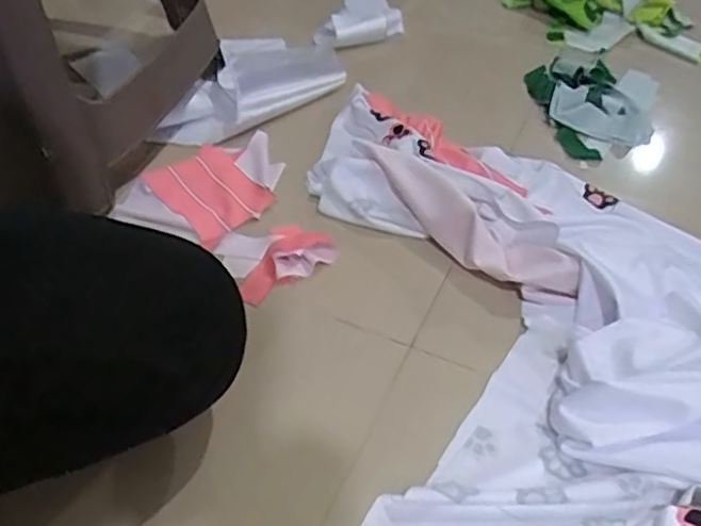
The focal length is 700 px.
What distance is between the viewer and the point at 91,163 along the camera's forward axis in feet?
2.201

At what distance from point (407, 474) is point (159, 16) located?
758mm

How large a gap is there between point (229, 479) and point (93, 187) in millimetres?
332

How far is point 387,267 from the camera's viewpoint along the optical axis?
0.659 meters

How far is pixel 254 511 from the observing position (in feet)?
1.646

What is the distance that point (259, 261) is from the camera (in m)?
0.673

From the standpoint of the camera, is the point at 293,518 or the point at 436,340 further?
the point at 436,340

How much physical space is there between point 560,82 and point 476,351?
1.298 feet

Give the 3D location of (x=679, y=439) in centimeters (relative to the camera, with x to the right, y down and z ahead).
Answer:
(24.1, 13.0, 51.2)

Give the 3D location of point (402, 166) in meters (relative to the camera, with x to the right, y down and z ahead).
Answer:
(0.051, -0.096, 0.693)

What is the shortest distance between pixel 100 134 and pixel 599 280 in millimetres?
483

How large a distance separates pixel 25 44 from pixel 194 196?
0.689ft

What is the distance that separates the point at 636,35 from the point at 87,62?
2.411ft

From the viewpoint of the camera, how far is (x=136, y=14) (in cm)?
100.8

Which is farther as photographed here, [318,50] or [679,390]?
[318,50]

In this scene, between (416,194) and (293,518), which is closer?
(293,518)

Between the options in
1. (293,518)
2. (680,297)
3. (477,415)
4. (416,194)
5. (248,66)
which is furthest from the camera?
(248,66)

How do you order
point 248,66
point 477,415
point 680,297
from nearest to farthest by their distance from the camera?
point 477,415
point 680,297
point 248,66

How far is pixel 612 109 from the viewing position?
813 millimetres

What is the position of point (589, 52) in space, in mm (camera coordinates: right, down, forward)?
(308, -271, 898)

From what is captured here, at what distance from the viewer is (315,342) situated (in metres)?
0.610

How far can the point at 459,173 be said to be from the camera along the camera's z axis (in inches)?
26.78

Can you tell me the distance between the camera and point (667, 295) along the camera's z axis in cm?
62.4
